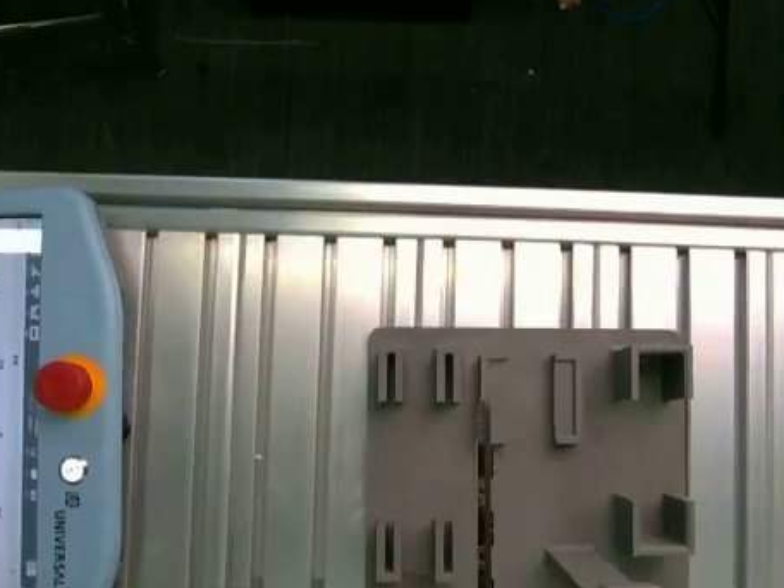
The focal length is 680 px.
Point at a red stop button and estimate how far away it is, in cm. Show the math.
Pixel: (62, 382)
Endpoints: (63, 360), (63, 411)
Size in the image = 411 - 360 = 51 px
Real size ≈ 2.9 cm
Distance from the camera = focal length · real size / size in the image = 680 · 2.9 / 51 = 38.7 cm
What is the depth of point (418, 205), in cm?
45.7
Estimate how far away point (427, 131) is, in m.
1.258
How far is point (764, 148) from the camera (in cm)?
128.7
